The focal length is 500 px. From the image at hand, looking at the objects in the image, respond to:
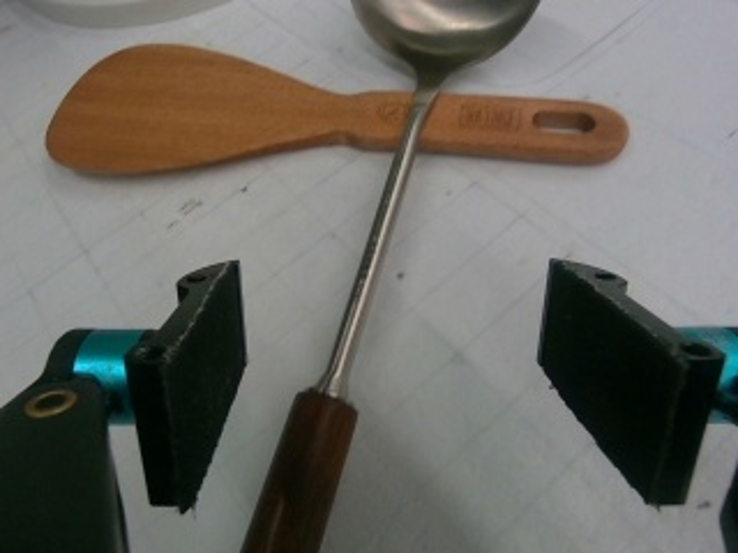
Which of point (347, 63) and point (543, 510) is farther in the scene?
point (347, 63)

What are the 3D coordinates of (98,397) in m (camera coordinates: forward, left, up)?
(0.063, 0.035, -0.016)

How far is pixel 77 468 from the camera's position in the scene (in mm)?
51

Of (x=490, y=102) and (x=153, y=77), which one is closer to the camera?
(x=490, y=102)

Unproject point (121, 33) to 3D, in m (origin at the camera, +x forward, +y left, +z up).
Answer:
(0.243, 0.124, 0.122)

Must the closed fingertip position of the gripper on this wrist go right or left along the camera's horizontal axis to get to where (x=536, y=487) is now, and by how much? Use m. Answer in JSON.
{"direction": "right", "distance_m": 0.038}

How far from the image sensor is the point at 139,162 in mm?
185

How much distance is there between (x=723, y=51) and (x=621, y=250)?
97 mm

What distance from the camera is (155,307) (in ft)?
0.533

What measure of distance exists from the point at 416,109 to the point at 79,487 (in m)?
0.156

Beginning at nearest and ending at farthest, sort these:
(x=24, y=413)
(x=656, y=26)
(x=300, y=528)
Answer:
1. (x=24, y=413)
2. (x=300, y=528)
3. (x=656, y=26)

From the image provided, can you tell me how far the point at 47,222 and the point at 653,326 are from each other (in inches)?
7.98

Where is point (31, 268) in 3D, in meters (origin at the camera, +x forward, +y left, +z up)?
(0.177, 0.125, 0.003)

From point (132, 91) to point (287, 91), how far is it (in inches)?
2.75

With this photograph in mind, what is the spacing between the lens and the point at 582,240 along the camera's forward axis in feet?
0.514

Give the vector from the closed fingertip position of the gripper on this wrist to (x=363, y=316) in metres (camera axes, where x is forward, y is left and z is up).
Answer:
(0.030, 0.004, -0.005)

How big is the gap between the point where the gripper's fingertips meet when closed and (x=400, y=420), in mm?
41

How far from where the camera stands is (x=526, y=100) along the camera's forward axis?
0.176 metres

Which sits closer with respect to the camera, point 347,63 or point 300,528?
point 300,528

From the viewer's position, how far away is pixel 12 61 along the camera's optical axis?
0.244 metres

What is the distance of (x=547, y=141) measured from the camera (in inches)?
6.57

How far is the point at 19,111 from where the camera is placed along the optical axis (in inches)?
8.78

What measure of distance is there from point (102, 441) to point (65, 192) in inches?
6.83

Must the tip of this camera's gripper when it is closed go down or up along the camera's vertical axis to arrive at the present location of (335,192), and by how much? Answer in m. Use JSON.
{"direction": "up", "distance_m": 0.036}

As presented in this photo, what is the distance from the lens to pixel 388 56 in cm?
20.9

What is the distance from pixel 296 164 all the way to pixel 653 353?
0.143 metres

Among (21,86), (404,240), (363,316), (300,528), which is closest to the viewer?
(300,528)
